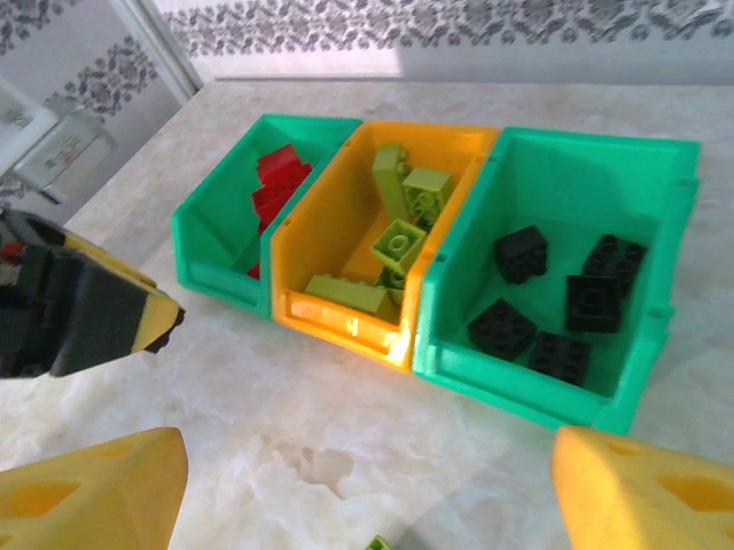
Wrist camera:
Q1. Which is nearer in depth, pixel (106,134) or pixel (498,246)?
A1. pixel (106,134)

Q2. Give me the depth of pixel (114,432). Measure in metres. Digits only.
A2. 0.369

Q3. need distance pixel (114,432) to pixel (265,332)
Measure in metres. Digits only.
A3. 0.148

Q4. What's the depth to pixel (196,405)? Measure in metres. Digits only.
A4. 0.360

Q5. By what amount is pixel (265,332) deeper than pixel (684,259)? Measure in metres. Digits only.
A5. 0.075

